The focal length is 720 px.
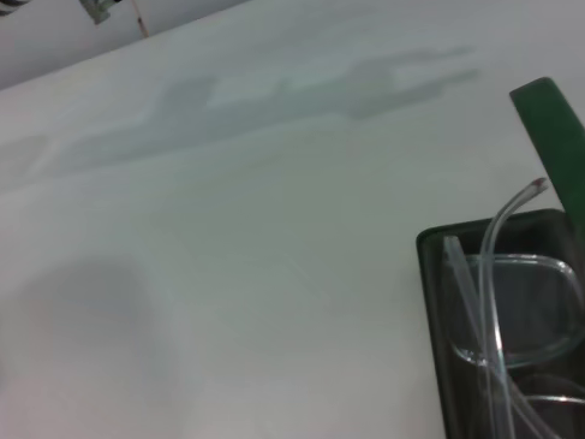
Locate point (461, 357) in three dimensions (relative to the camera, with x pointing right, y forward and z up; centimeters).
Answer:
(6.3, 27.2, -5.1)

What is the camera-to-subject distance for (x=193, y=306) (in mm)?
354

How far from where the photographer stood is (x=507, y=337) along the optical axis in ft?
0.915

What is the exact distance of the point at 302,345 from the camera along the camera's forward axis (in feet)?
1.029

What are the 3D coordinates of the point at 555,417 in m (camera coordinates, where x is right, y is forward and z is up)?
(0.089, 0.249, -0.067)

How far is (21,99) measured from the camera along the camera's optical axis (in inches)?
26.90

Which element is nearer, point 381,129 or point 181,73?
point 381,129

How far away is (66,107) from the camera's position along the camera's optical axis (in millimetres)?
635

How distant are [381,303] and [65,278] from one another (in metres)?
0.182

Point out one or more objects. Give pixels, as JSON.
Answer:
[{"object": "glasses", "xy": [512, 304]}]

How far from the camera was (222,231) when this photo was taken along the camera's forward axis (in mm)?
406

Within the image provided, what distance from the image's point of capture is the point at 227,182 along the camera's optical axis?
455mm

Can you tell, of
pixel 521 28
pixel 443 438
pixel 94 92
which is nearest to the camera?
pixel 443 438

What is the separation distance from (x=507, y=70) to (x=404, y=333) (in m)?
0.264

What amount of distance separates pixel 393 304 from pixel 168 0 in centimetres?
53.2

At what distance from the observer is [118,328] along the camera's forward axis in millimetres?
352

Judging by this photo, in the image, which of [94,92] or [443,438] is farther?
[94,92]

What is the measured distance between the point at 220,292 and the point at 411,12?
1.246ft
